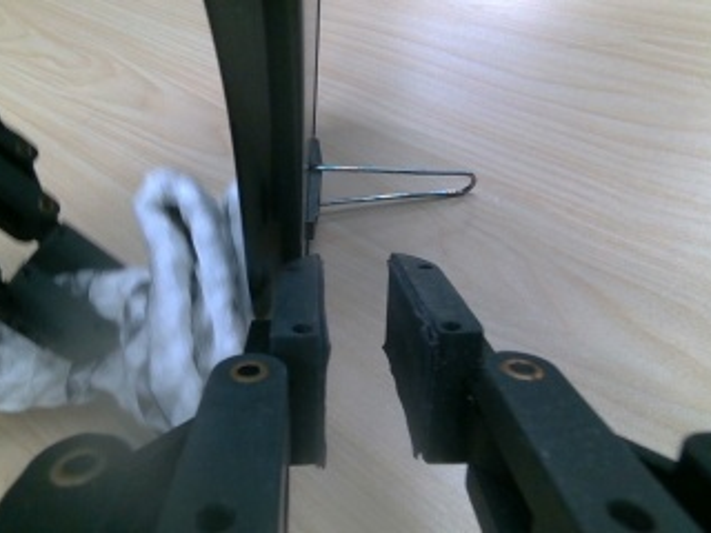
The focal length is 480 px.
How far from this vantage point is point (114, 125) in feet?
0.919

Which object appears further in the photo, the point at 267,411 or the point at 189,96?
the point at 189,96

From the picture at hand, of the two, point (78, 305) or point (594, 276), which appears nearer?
point (78, 305)

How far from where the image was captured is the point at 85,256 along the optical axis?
0.157 meters

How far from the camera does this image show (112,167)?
0.847 feet

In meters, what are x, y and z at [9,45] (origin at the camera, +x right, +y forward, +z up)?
(-0.272, 0.355, 0.175)

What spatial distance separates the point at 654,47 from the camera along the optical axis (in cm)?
26.9

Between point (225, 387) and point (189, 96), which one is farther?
point (189, 96)

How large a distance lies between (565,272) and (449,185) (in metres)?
0.063

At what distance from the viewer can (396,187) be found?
9.03 inches

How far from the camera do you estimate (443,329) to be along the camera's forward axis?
0.078m

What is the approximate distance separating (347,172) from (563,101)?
0.115 metres

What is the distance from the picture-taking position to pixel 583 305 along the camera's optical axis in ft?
0.613

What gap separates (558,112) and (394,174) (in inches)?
3.50

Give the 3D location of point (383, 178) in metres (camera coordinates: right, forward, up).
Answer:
(0.013, 0.233, 0.042)

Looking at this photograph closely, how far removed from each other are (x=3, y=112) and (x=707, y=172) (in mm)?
400

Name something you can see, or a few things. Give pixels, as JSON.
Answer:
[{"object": "wire stand", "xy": [398, 183]}]

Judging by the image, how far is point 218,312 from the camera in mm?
132
